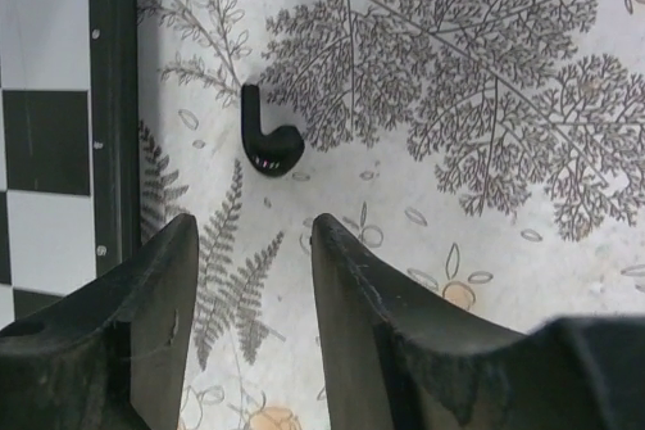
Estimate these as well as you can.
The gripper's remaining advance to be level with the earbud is 3.0 cm.
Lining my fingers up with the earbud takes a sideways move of 0.7 cm right.
